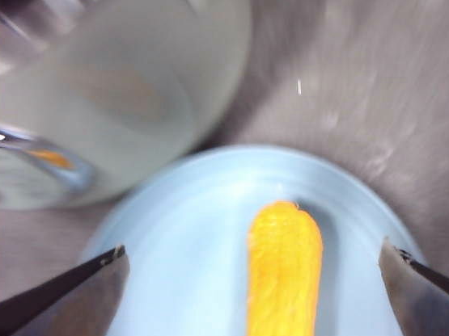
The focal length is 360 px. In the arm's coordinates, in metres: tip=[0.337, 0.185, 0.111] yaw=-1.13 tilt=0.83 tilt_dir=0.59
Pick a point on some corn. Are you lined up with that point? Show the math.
Corn: pixel (283, 275)
Where the gripper would land if it went straight down: (274, 285)
Offset right in the image ≈ 0.005 m
Offset up in the image ≈ 0.004 m
Image right, in the arm's axes = (cos(yaw), sin(yaw)) = (cos(-1.13), sin(-1.13)) = (0.427, -0.904)
Image up, in the arm's axes = (-sin(yaw), cos(yaw)) = (0.904, 0.427)
Move = offset right * image right + offset up * image up = 0.005 * (0.427, -0.904) + 0.004 * (0.904, 0.427) = (0.006, -0.003) m
New position = tip + move = (0.337, 0.185) + (0.006, -0.003) = (0.343, 0.182) m
Length of the move = sqrt(0.006^2 + (-0.003)^2) = 0.007 m
Lined up (within 0.02 m)? 0.007 < 0.02, so yes
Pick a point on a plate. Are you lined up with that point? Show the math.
Plate: pixel (178, 260)
Where the gripper would land if it went straight down: (274, 285)
Offset right in the image ≈ -0.065 m
Offset up in the image ≈ 0.023 m
Image right, in the arm's axes = (cos(yaw), sin(yaw)) = (cos(-1.13), sin(-1.13)) = (0.427, -0.904)
Image up, in the arm's axes = (-sin(yaw), cos(yaw)) = (0.904, 0.427)
Move = offset right * image right + offset up * image up = -0.065 * (0.427, -0.904) + 0.023 * (0.904, 0.427) = (-0.007, 0.069) m
New position = tip + move = (0.337, 0.185) + (-0.007, 0.069) = (0.330, 0.254) m
Length of the move = sqrt((-0.007)^2 + 0.069^2) = 0.069 m
Lined up (within 0.02 m)? 0.069 >= 0.02, so no
